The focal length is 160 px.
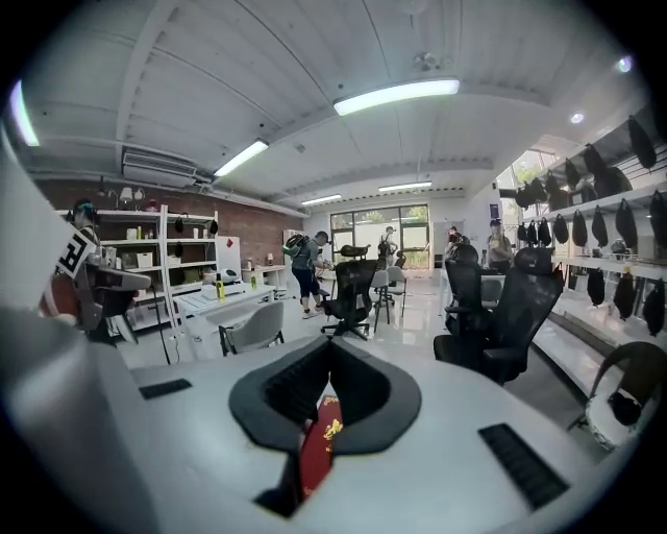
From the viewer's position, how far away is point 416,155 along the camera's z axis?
245.3 cm

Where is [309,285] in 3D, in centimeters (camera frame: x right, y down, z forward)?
(-37.8, 39.4, 248.7)

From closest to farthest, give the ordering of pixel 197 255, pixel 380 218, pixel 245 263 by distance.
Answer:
1. pixel 197 255
2. pixel 245 263
3. pixel 380 218

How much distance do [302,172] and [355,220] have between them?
7.068 feet

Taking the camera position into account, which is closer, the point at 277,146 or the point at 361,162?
the point at 277,146

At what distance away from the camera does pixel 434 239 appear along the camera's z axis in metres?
3.90

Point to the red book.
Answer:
(319, 447)

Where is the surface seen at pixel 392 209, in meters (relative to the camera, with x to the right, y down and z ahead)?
(1.727, -1.491, 4.258)

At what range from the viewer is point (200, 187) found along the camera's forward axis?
2.52m

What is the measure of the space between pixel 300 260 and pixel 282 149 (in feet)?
6.26

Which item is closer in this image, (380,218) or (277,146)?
(277,146)

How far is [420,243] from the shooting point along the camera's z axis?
4091mm

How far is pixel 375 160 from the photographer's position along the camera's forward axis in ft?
8.93

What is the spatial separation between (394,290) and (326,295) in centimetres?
128.3

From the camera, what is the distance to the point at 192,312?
83.1cm

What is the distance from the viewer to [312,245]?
2.29 meters

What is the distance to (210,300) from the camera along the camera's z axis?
39.79 inches

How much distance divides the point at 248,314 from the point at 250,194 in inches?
153.46
